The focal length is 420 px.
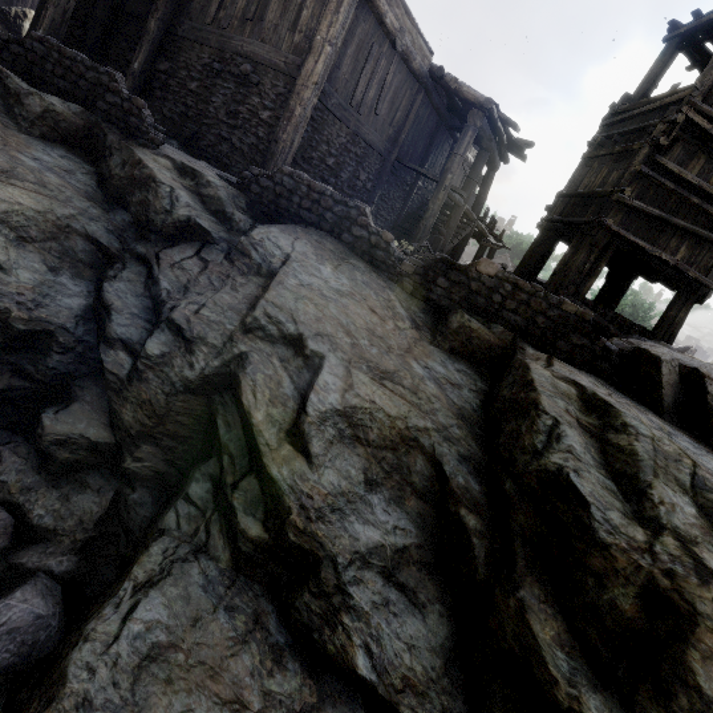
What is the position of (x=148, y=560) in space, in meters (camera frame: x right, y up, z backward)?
(-2.07, -2.03, -4.43)

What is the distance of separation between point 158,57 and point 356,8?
208 inches

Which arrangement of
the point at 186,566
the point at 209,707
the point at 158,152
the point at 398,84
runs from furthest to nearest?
the point at 398,84, the point at 158,152, the point at 186,566, the point at 209,707

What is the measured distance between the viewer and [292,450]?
454 cm

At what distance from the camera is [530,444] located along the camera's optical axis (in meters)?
4.42

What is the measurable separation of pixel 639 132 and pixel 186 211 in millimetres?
11717

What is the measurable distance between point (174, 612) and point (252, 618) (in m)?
0.72

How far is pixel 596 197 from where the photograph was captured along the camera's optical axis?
11.3 m

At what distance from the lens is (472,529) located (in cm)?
447

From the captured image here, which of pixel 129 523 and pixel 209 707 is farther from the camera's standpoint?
pixel 129 523

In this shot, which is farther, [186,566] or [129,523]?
[129,523]

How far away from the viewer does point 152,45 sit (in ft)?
34.4

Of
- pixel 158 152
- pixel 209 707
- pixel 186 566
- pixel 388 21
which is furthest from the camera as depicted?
pixel 388 21

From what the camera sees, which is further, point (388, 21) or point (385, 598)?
point (388, 21)

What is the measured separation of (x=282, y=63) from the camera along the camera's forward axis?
9.20m

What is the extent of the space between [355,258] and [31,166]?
15.6 feet

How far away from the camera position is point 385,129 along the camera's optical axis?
12.6 meters

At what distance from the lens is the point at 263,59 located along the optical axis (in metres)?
9.39

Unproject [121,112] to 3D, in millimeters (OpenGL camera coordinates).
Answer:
(-3937, 4118, -7060)

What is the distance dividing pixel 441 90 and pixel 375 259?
10812 mm

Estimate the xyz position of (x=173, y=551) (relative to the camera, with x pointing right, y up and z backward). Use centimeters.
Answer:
(-187, -199, -454)

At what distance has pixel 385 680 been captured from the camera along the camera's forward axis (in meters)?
3.95

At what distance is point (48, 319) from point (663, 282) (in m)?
14.8
